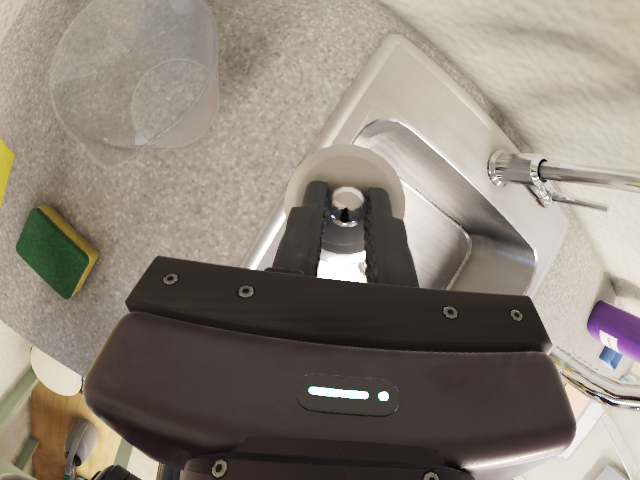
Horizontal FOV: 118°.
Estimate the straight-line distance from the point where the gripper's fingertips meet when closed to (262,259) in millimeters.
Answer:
195

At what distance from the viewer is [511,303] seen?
74 mm

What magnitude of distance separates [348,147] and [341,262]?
64 millimetres

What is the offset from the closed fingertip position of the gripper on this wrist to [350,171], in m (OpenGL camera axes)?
(0.002, 0.016, -0.001)

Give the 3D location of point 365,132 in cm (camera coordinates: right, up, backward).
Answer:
(6.3, 14.9, -41.0)

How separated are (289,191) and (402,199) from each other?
6.2cm

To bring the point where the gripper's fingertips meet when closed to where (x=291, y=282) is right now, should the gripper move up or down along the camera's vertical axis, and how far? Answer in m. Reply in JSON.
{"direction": "down", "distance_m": 0.031}

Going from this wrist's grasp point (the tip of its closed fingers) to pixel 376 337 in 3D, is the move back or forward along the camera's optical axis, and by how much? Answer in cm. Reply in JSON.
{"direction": "back", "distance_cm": 9.8}

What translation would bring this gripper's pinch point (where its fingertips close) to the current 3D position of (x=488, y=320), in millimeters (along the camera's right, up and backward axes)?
(29, -41, 93)

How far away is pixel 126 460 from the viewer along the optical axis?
0.866 metres

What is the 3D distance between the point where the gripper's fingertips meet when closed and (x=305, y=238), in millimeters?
56

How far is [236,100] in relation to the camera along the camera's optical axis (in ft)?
0.965

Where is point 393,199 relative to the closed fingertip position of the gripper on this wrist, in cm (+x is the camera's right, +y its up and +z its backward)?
(2.6, 0.1, -0.3)

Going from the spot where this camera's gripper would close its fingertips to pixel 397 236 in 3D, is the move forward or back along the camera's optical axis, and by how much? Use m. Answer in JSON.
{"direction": "back", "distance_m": 0.043}

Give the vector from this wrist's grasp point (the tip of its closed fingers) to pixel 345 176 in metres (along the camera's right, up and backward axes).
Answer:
(0.000, 0.013, -0.002)

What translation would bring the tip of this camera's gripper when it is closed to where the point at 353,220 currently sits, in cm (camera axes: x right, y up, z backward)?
(0.2, -1.1, 1.3)

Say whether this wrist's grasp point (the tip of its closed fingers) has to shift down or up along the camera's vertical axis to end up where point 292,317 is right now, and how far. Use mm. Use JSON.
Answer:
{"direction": "down", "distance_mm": 38}

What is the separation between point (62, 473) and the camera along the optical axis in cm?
104.4

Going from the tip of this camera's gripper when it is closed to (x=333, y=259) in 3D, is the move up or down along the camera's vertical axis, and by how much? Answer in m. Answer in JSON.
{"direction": "down", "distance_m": 0.032}

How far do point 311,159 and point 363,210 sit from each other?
0.043 metres
